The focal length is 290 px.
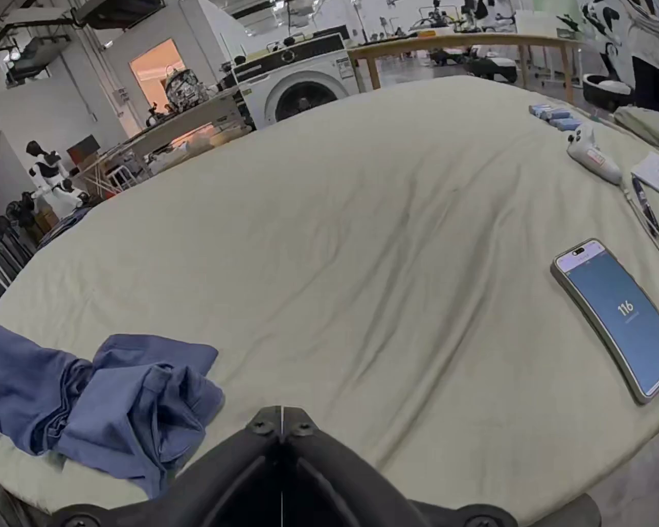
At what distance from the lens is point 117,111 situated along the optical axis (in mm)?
4391

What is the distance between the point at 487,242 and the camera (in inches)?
10.63

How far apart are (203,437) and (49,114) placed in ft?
21.769

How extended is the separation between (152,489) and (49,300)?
59.9cm

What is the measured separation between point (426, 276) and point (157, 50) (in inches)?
281.51

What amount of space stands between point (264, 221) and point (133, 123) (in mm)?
6691

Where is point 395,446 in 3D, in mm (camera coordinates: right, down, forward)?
(48, 118, 164)

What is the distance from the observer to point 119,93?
443.3 cm

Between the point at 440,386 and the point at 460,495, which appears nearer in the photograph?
the point at 460,495

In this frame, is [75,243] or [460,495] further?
[75,243]

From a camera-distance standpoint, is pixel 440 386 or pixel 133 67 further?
pixel 133 67

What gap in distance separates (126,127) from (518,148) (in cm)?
672.4

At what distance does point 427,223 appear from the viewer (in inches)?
12.48

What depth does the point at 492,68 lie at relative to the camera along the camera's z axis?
3004 millimetres

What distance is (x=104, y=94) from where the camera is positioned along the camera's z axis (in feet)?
13.193

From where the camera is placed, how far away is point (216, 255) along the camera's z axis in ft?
1.276

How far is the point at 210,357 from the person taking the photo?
0.827 feet

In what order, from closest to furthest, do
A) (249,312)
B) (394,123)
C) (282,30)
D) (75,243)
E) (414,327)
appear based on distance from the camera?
(414,327)
(249,312)
(394,123)
(75,243)
(282,30)

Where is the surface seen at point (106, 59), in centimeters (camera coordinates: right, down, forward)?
(-450.9, -460.7, 396.3)

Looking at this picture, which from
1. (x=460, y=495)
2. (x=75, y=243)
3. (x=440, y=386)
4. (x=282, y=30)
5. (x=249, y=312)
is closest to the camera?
(x=460, y=495)

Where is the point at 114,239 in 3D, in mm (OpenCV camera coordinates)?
(-525, -67, 583)

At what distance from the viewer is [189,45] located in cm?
443.6

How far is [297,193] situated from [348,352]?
305 millimetres
